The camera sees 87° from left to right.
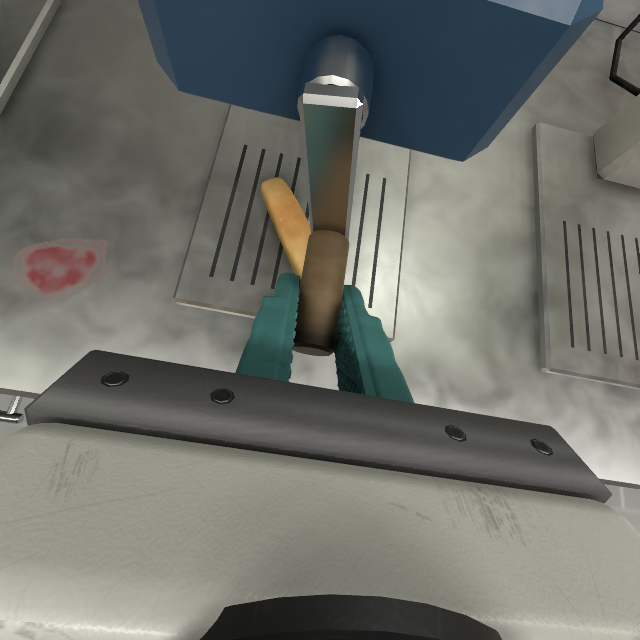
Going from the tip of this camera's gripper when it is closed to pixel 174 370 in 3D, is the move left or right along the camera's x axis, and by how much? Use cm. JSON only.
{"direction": "left", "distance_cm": 2.9}

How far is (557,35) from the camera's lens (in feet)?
0.329

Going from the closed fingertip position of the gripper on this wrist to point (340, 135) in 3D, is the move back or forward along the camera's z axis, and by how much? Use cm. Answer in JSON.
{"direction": "back", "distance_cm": 7.4}

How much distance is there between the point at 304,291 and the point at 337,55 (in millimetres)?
89

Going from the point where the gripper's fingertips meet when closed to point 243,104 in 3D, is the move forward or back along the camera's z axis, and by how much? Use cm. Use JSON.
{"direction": "back", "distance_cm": 4.6}

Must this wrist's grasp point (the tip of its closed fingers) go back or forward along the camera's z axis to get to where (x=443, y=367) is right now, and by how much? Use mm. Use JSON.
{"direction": "forward", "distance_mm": 165}

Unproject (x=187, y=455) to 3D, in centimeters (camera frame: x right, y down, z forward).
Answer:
(-2.1, 2.1, 5.3)

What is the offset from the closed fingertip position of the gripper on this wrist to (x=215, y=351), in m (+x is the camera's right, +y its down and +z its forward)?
(-0.098, 0.042, 0.134)

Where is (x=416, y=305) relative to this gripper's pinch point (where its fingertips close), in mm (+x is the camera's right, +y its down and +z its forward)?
(107, -4, 179)

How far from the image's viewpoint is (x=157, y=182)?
0.356m

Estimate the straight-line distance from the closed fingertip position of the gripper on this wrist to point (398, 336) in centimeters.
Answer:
18.9

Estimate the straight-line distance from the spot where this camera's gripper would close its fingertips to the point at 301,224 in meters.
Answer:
0.171

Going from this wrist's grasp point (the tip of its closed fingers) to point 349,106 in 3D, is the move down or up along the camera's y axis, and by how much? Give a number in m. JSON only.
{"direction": "up", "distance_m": 0.053}

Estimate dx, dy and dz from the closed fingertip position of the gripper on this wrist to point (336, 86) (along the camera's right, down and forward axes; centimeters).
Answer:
(0.7, -6.0, -8.4)

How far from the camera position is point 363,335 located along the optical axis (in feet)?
0.423

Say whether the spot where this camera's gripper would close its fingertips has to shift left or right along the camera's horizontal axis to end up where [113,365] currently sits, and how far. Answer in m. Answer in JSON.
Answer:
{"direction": "left", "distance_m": 0.040}

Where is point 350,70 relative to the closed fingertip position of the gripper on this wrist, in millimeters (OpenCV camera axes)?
(11, -65, -83)

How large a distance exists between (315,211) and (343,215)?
1.3 centimetres

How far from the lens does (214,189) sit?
349 mm

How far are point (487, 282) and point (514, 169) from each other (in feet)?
0.570
